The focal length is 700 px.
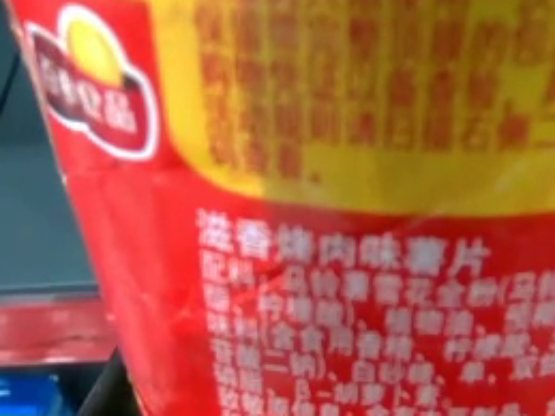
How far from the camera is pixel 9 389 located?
70.5 centimetres

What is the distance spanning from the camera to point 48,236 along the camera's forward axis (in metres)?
0.452

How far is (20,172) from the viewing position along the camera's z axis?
19.00 inches

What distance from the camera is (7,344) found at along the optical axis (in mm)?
443

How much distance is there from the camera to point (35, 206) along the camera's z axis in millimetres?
466

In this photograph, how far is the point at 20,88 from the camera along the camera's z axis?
1.730ft
